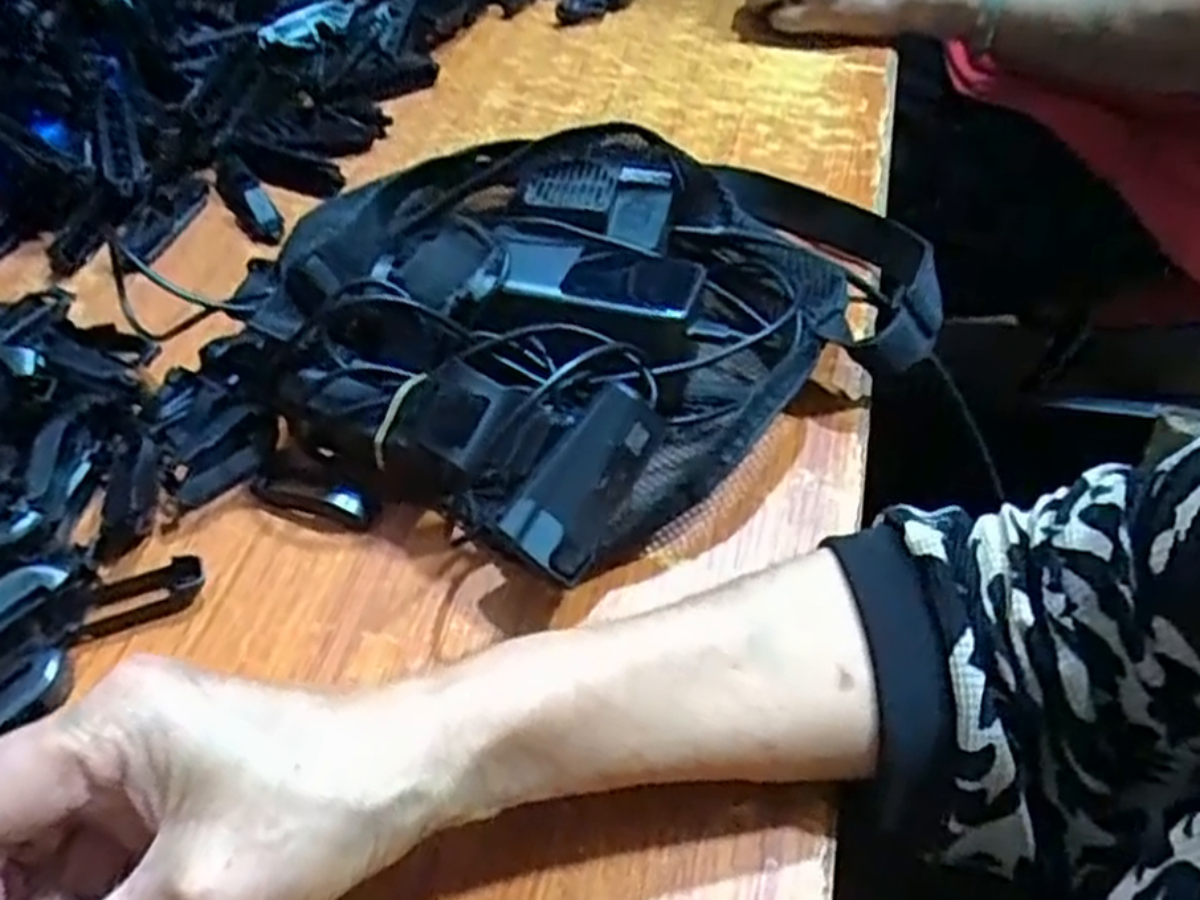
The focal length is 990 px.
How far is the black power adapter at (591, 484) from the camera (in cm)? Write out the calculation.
Endpoints: (645, 401), (529, 563)
Real span ≈ 7.3 cm
Span in pixels = √((645 − 529)² + (563 − 401)²) = 199 px
Distance = focal length × real span ÷ span in pixels = 990 × 7.3 ÷ 199 = 36.3 cm
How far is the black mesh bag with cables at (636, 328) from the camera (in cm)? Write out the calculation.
Endpoints: (251, 328), (939, 328)
Real span ≈ 31.1 cm
Span in pixels = 939 − 251 = 688 px
Distance = focal length × real span ÷ span in pixels = 990 × 31.1 ÷ 688 = 44.8 cm
